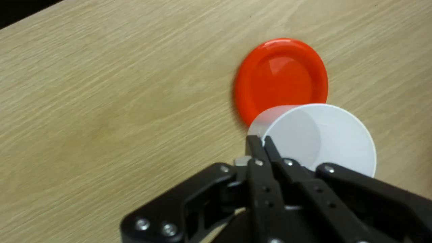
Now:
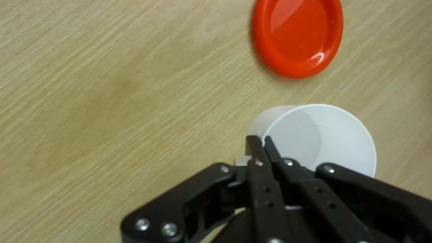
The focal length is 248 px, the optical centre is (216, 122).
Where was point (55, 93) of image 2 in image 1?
[36, 127]
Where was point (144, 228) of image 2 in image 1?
on the gripper
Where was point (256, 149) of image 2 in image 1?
on the gripper
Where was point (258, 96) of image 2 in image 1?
[233, 150]
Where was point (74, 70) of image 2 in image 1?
[57, 108]
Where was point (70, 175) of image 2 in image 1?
[37, 202]
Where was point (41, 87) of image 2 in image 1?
[24, 120]
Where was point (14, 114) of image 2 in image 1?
out of view
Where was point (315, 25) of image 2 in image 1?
[299, 90]
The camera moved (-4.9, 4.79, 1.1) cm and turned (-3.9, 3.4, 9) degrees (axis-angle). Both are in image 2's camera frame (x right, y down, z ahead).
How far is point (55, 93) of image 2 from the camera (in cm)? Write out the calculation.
Same point in image 1: (36, 127)
Lens distortion: small
Corrected for the turn = (36, 127) rotated by (3.9, -3.4, -9) degrees = (15, 141)
Shift in y = 141 - 93 = 48 px
Pixels from centre = 141 - 122 = 19 px
Depth = (focal length × move down - pixels from centre × move ahead) / shift = (248 × 4.79 - 19 × 1.1) / 48 = (1187.92 - 20.9) / 48 = 1167.02 / 48 = 24.3 cm
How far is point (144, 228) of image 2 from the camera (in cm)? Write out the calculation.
Same point in image 1: it moves with the camera, so can't triangulate
Estimated depth ≈ 8.3 cm
